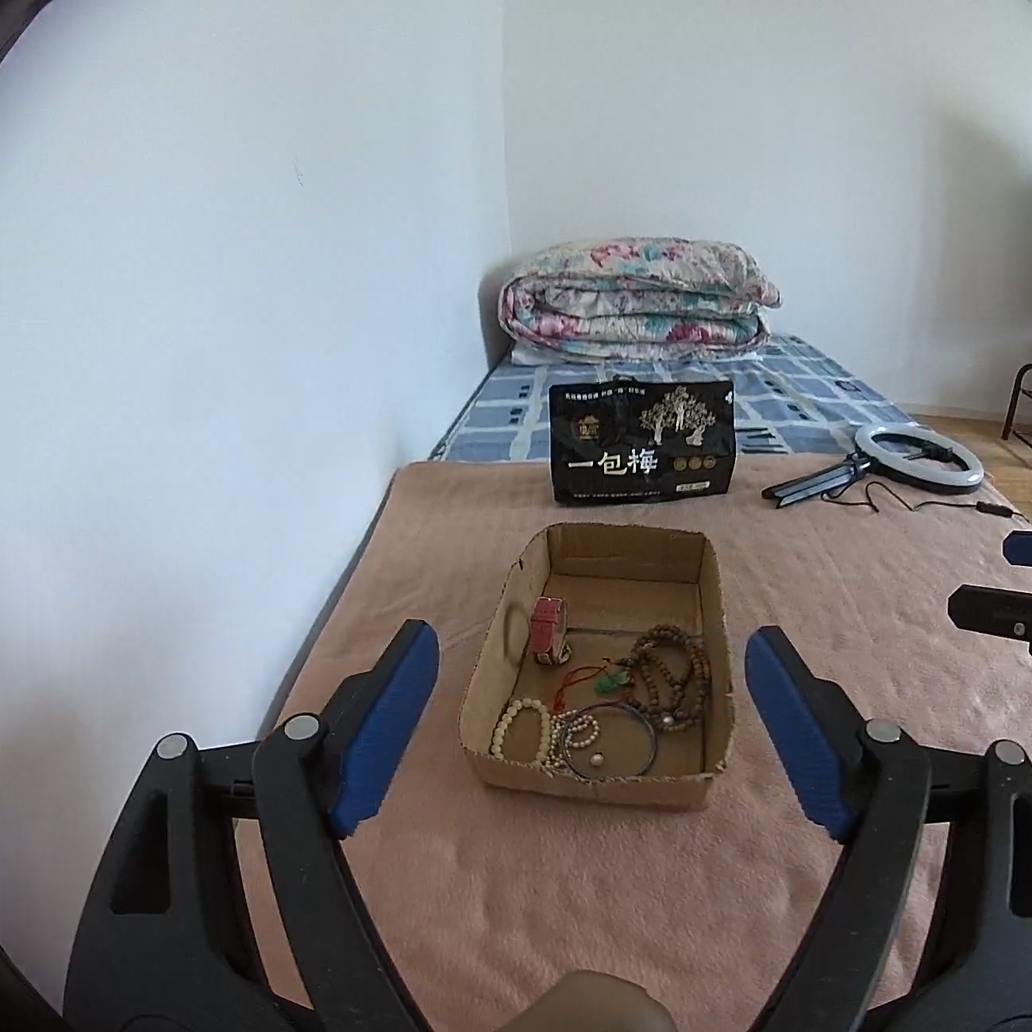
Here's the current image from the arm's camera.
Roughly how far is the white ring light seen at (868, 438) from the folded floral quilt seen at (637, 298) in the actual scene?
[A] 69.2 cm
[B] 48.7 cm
A
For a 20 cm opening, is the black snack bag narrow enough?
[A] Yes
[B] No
A
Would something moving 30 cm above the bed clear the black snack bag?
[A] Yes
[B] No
A
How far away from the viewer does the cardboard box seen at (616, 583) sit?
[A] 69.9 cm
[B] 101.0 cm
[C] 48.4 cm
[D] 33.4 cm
C
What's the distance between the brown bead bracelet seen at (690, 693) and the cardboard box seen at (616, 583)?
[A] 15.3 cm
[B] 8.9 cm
A
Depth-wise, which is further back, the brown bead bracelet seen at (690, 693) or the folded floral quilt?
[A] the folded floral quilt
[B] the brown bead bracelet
A
